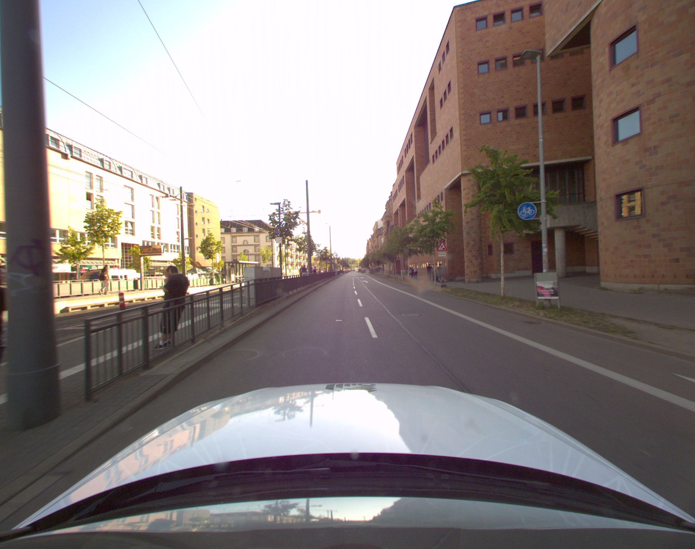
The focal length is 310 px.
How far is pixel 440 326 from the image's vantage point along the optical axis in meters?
8.21

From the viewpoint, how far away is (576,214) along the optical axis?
65.3 feet

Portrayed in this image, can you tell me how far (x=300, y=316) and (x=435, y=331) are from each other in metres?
4.56

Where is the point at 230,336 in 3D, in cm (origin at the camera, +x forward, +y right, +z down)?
(676, -260, 135)

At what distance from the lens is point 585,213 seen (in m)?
19.8

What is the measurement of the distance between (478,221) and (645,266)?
11.7 meters

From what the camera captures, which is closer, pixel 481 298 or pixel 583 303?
pixel 583 303

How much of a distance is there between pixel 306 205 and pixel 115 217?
1435cm

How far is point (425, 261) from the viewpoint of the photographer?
37.1 m

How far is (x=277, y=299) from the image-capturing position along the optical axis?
13106 mm

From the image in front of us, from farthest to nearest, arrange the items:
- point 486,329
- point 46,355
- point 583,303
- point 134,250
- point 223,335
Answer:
point 134,250 > point 583,303 > point 486,329 > point 223,335 > point 46,355

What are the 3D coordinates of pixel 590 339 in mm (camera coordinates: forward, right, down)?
(6464, 5084, 1348)

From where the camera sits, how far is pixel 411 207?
4864cm

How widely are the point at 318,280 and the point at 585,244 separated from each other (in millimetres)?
23142

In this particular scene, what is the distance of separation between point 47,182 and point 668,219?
58.3 ft

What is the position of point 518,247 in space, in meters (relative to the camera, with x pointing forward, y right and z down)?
(25.70, 14.36, -2.23)

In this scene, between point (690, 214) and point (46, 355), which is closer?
point (46, 355)

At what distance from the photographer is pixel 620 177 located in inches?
520

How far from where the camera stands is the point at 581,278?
1916cm

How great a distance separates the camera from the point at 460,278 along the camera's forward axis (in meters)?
28.1

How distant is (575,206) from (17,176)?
2505 centimetres

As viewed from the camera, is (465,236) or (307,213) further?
(307,213)

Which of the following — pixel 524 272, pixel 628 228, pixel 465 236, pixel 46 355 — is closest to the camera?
pixel 46 355
